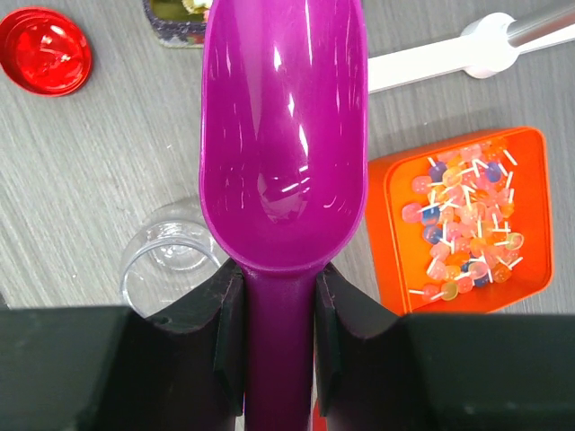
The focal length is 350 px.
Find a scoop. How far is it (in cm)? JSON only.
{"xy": [284, 85], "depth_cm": 12.8}
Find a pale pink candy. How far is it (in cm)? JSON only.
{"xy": [410, 213], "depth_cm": 38.4}
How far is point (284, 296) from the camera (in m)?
0.111
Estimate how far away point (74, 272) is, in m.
0.312
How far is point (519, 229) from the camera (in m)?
0.408
